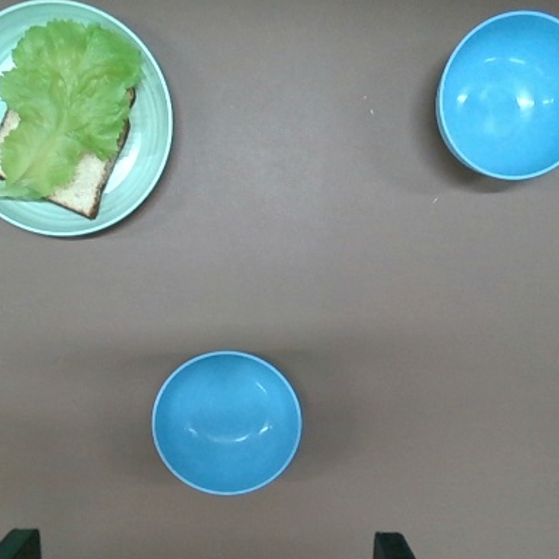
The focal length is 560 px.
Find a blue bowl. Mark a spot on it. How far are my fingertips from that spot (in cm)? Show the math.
Where the fingertips would meet: pixel (210, 544), depth ≈ 16.4 cm
Blue bowl: pixel (520, 82), depth ≈ 50.4 cm
Forward = object depth - fingertip depth = 50.4 - 16.4 = 34.0 cm
Right of the fingertips ≈ 25.8 cm
Down from the fingertips ≈ -28.7 cm
Total distance = √(forward² + right² + down²) = √(34.0² + 25.8² + (-28.7)²) = 51.4 cm
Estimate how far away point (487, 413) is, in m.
0.561
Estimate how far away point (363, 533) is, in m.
0.581
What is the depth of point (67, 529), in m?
0.577
